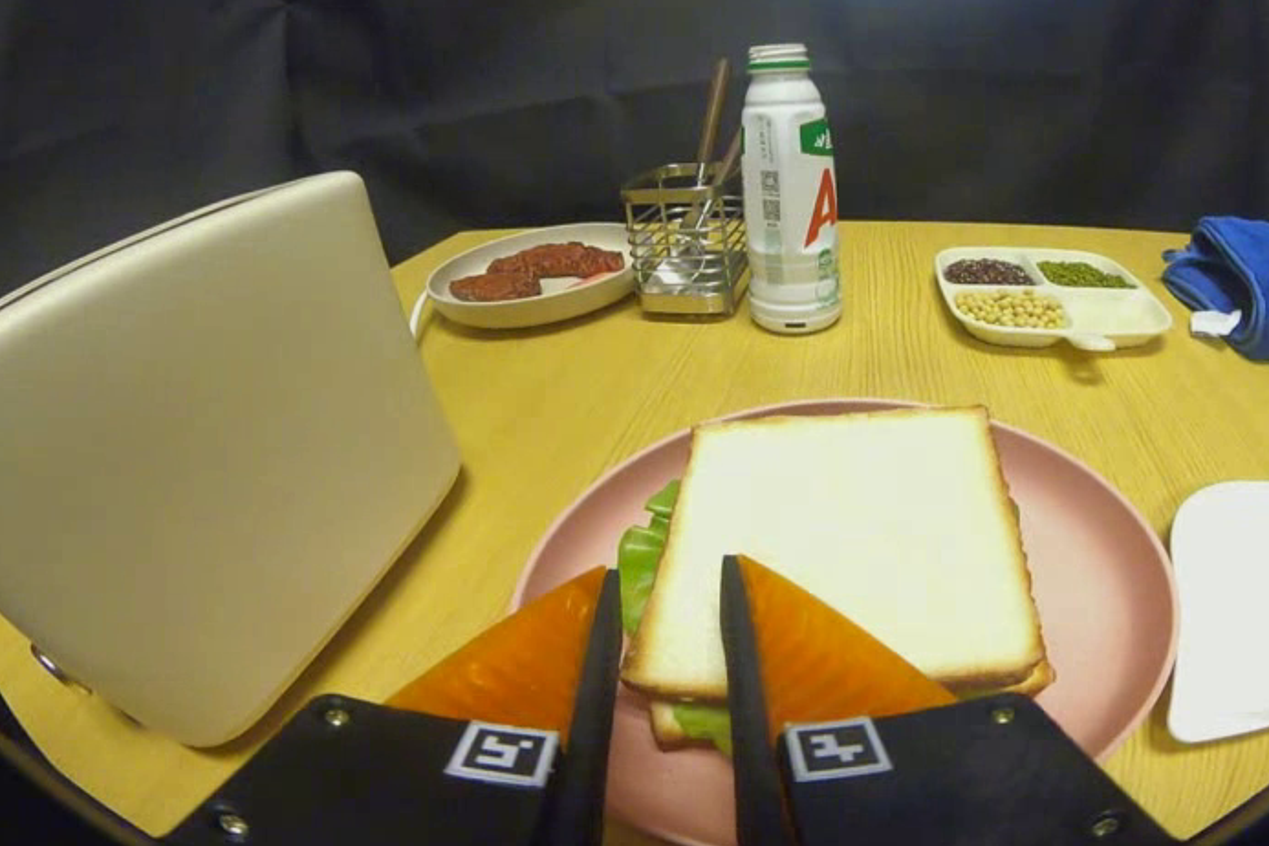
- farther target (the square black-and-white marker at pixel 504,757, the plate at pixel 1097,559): The plate
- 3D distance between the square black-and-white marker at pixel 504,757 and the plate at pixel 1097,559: 20 cm
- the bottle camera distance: 34 cm
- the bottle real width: 6 cm
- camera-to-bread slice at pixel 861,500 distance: 18 cm
